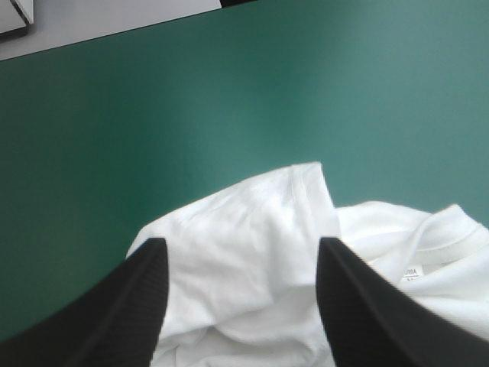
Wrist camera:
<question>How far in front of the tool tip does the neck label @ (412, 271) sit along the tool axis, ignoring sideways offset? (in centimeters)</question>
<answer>roughly 9.8cm</answer>
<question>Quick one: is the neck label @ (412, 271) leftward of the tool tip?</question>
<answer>no</answer>
